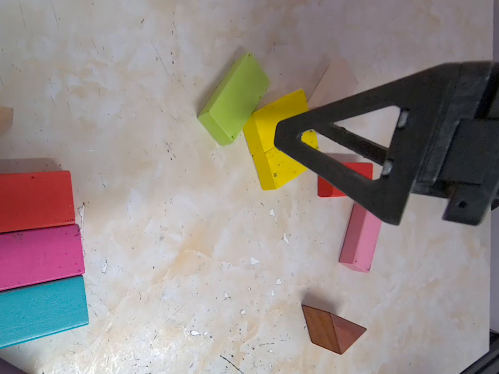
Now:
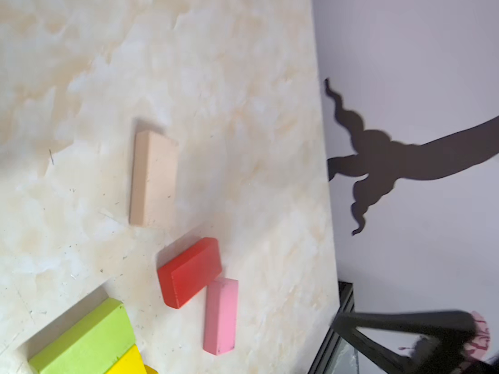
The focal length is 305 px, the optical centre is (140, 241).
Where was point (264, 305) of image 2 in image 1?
[400, 271]
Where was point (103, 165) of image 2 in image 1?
[301, 64]
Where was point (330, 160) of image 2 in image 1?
hidden
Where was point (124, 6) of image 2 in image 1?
out of view
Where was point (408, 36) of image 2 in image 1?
out of view
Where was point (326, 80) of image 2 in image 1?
hidden
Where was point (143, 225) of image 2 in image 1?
hidden
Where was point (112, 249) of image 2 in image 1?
hidden
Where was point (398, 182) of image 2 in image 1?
out of view
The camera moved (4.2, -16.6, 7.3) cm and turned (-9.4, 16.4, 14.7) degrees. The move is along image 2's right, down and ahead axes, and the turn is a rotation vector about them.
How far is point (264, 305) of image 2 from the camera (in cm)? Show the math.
Same point in image 1: (400, 271)
Lens distortion: small
With the camera's turn undone = (400, 271) rotated by (9.4, -16.4, -14.7) degrees = (272, 174)
Shift in y = 174 - 305 = -131 px
Pixels from centre = 174 - 241 = -67 px
Depth = (focal length × move down - pixels from centre × move ahead) / shift = (305 × (-16.6) - (-67) × 7.3) / (-131) = (-5063 - (-489.1)) / (-131) = -4573.9 / (-131) = 34.9 cm
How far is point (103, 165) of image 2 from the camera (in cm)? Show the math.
Same point in image 1: (301, 64)
Lens distortion: small, but non-square pixels can throw off triangulation
Depth ≈ 18.8 cm
